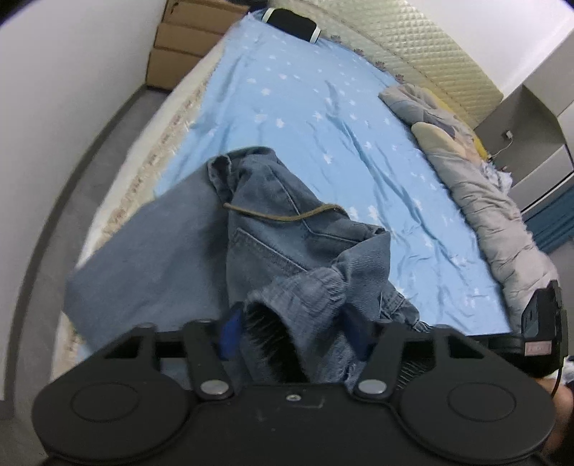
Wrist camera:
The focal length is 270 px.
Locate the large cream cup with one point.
The camera can't see the large cream cup from here.

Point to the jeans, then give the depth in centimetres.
x=273, y=229, 22.6 cm

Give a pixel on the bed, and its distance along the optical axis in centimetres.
x=323, y=118, 58.4 cm

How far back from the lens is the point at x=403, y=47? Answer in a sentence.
It's roughly 116.7 cm from the lens.

